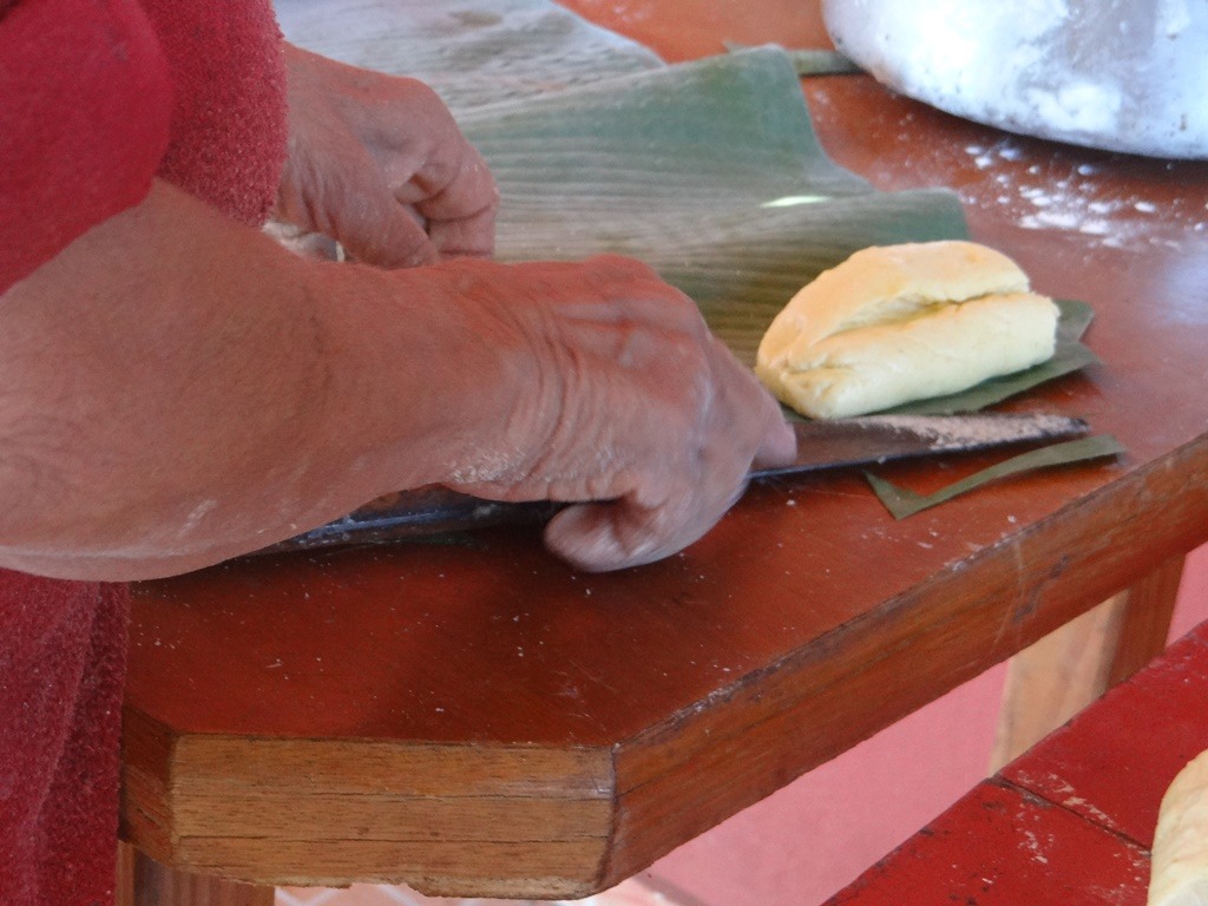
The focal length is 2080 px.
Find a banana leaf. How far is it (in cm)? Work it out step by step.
Position in the image: (995, 472)
Edge pixels: (881, 501), (1117, 441)
Apparent span = √((1117 − 881)² + (501 − 441)²) = 244 px
Real span ≈ 8.7 cm
Depth = focal length × real span ÷ apparent span = 2080 × 8.7 ÷ 244 = 74.2 cm
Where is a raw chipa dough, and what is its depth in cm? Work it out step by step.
Position in the image: (905, 330)
Edge pixels: (755, 363), (1048, 299)
Apparent span = √((1048 − 755)² + (363 − 299)²) = 300 px
Real span ≈ 11.5 cm
Depth = focal length × real span ÷ apparent span = 2080 × 11.5 ÷ 300 = 79.7 cm
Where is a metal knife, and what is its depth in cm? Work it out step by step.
Position in the image: (808, 457)
Edge pixels: (270, 547), (1080, 420)
Apparent span = √((1080 − 270)² + (547 − 420)²) = 820 px
Real span ≈ 29.2 cm
Depth = focal length × real span ÷ apparent span = 2080 × 29.2 ÷ 820 = 74.1 cm
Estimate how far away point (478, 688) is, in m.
0.637
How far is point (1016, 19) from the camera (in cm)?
99.6
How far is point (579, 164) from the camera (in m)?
1.001
